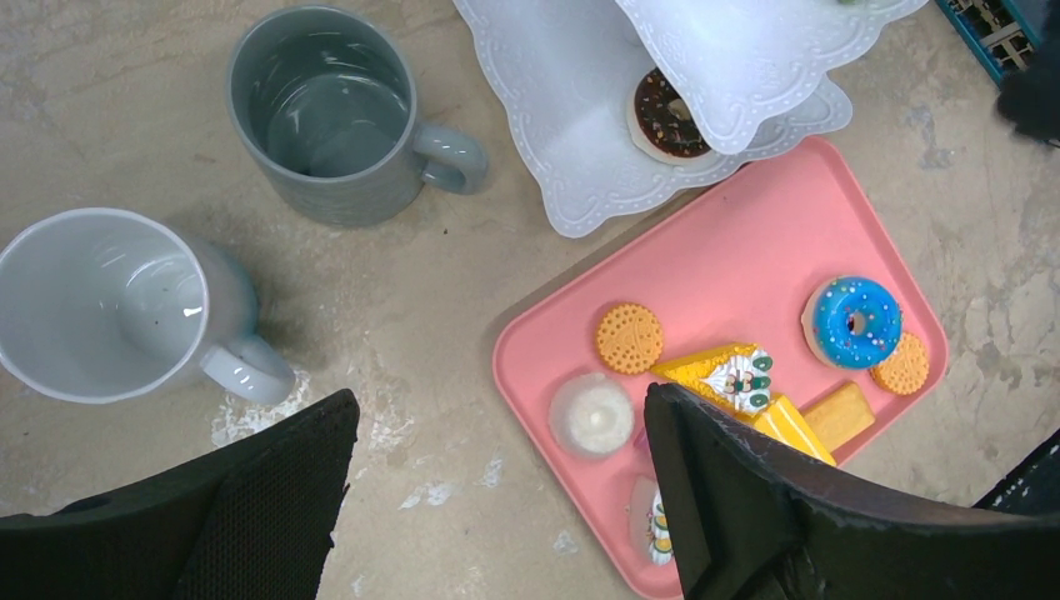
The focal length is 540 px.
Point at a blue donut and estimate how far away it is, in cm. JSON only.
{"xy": [855, 309], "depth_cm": 37.7}
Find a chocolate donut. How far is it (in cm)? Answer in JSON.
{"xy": [660, 118], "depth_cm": 34.9}
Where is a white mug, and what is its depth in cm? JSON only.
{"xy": [130, 300], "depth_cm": 30.7}
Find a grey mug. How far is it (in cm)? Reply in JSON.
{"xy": [348, 155], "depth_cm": 33.9}
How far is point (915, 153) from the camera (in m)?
0.43
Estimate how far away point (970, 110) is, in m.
0.44
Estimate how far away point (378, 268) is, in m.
0.34
